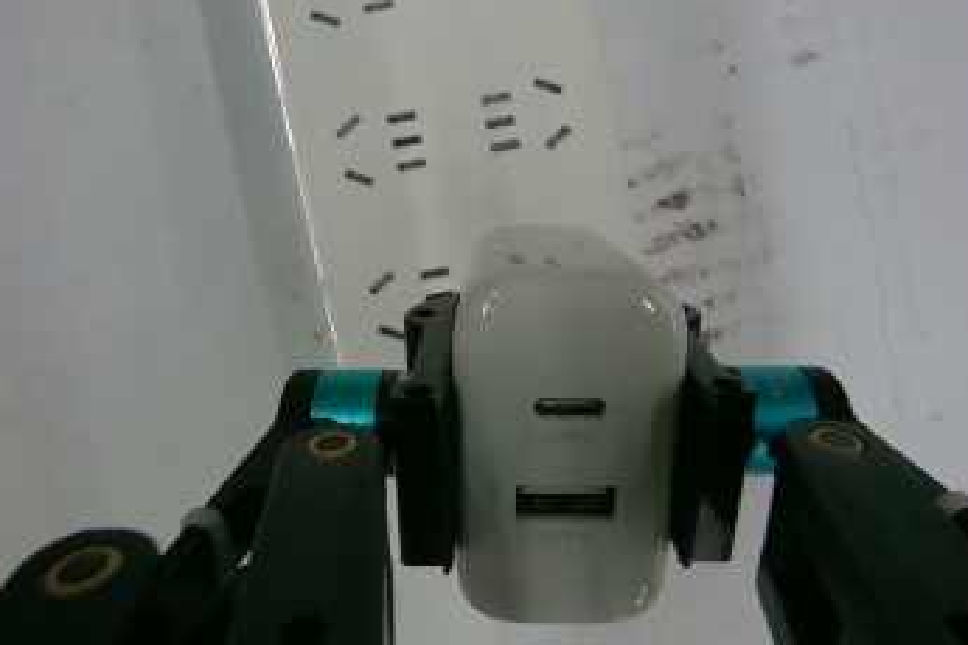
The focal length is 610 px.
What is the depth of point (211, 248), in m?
0.19
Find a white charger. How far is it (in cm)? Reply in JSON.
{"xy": [570, 436], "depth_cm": 8.3}
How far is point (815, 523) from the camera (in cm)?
6.2
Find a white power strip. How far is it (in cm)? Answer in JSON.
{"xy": [450, 127], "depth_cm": 16.0}
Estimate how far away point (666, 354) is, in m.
0.08
